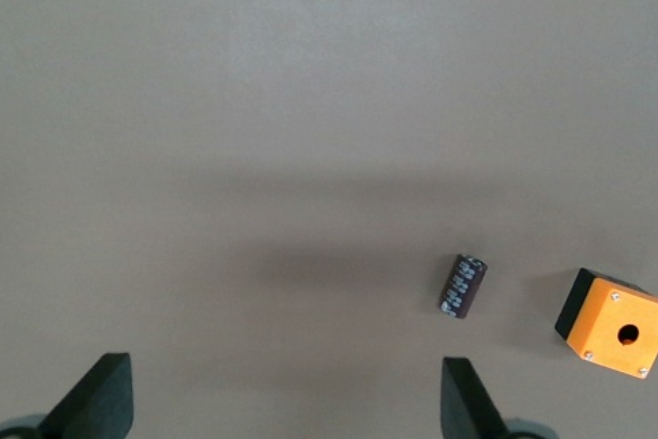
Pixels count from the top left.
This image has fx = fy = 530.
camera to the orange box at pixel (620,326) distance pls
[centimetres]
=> 51.1 centimetres
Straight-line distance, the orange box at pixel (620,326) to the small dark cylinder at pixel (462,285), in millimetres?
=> 155 millimetres
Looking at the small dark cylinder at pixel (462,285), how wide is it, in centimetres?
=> 3.3 centimetres
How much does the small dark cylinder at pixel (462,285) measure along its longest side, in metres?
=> 0.063 metres
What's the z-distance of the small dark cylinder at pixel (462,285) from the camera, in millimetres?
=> 539 millimetres
